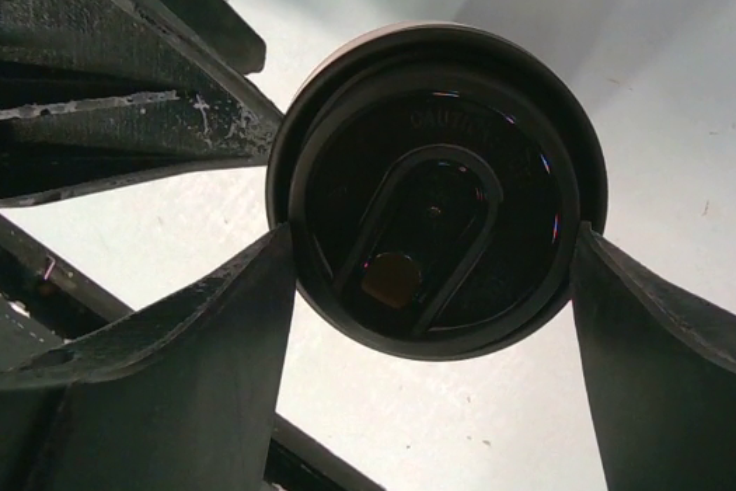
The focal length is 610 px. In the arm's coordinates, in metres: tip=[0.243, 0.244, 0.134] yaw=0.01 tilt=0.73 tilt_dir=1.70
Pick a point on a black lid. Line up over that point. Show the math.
Black lid: at (436, 191)
Spot straight below the gripper: (433, 245)
Error right in the picture ≈ 0.001 m
Error up in the picture ≈ 0.015 m
Picture right, in the arm's axes = (cos(yaw), sin(yaw)) = (cos(0.01), sin(0.01)) = (1.000, 0.010)
Picture up, in the arm's axes = (-sin(yaw), cos(yaw)) = (-0.010, 1.000)
Move = error right × picture right + error up × picture up = 0.001 × (1.000, 0.010) + 0.015 × (-0.010, 1.000) = (0.001, 0.015) m
New position = tip + move = (0.243, 0.244) + (0.001, 0.015) = (0.244, 0.259) m
Distance to move = √(0.001² + 0.015²) = 0.015 m
Lined up before moving (within 0.02 m)? 0.015 < 0.02, so yes
